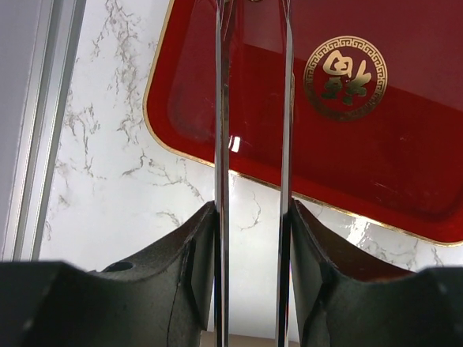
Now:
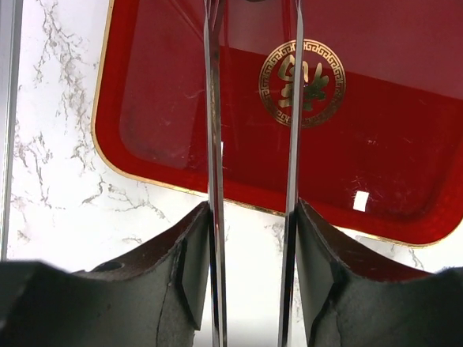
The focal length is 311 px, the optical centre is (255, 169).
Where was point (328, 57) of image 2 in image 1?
[372, 55]
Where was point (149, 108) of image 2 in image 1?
[197, 89]
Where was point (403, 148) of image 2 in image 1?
[436, 149]
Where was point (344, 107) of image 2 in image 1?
[383, 105]
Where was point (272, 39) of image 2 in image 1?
[320, 34]
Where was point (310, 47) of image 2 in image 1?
[356, 44]
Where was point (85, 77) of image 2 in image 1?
[139, 54]
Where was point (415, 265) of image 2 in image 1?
[436, 263]
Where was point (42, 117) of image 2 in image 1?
[94, 89]
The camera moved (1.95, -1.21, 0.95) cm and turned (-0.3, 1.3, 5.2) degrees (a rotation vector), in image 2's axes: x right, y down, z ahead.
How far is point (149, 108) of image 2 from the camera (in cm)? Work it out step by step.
Same point in image 1: (197, 89)
Lens distortion: small
Corrected for the turn = (197, 89) rotated by (0.3, -1.3, -5.2) degrees = (182, 93)
Parallax in x = 182 − 149 = 33 px
Pixels from centre = 182 − 255 = -73 px
Depth = (focal length × move right − pixels from centre × move ahead) / parallax = (311 × 1.95 − (-73) × 0.95) / 33 = (606.45 − (-69.35)) / 33 = 675.8 / 33 = 20.5 cm
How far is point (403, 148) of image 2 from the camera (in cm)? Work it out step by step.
Same point in image 1: (436, 149)
Lens distortion: small
Corrected for the turn = (436, 149) rotated by (0.3, -1.3, -5.2) degrees = (424, 132)
Parallax in x = 424 − 403 = 21 px
Pixels from centre = 424 − 255 = 169 px
Depth = (focal length × move right − pixels from centre × move ahead) / parallax = (311 × 1.95 − 169 × 0.95) / 21 = (606.45 − 160.55) / 21 = 445.9 / 21 = 21.2 cm
